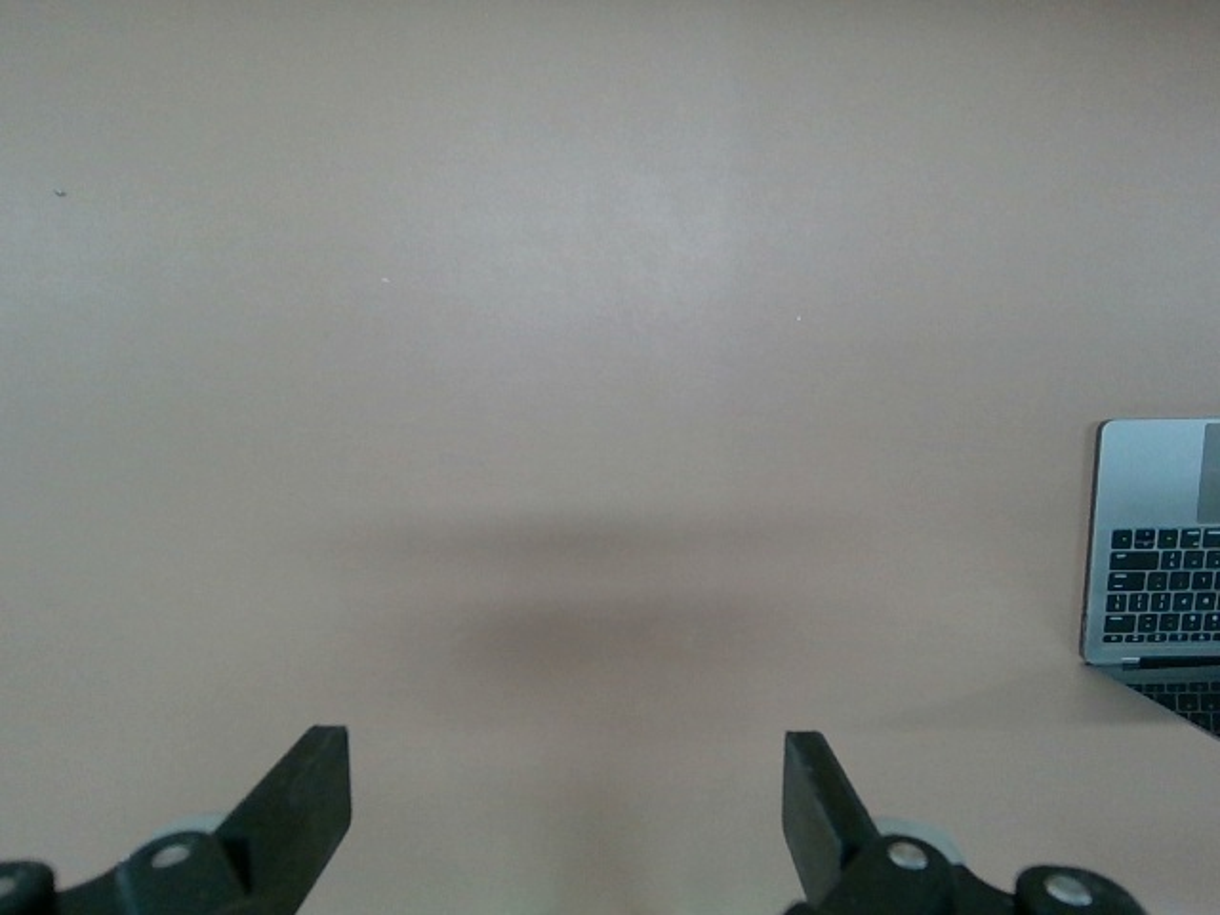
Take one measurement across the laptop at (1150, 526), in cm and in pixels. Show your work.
Actual size ≈ 23.5 cm
Opposite edges: (1150, 420), (1150, 696)
Size in pixels = 696 − 420 = 276 px
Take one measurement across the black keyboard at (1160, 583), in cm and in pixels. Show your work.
Actual size ≈ 10.0 cm
Opposite edges: (1160, 528), (1160, 643)
Size in pixels = 643 − 528 = 115 px
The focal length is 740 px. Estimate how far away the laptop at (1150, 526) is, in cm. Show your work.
Distance from the camera = focal length × actual size ÷ size in pixels = 740 × 23.5 ÷ 276 = 63.0 cm
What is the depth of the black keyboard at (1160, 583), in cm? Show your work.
Distance from the camera = focal length × actual size ÷ size in pixels = 740 × 10.0 ÷ 115 = 64.3 cm
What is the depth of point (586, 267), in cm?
58.3
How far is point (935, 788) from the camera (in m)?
0.649
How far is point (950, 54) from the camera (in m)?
0.561
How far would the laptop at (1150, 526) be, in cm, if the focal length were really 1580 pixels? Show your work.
Distance from the camera = focal length × actual size ÷ size in pixels = 1580 × 23.5 ÷ 276 = 134.5 cm
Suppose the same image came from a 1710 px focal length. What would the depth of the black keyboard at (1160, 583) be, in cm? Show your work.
Distance from the camera = focal length × actual size ÷ size in pixels = 1710 × 10.0 ÷ 115 = 148.7 cm
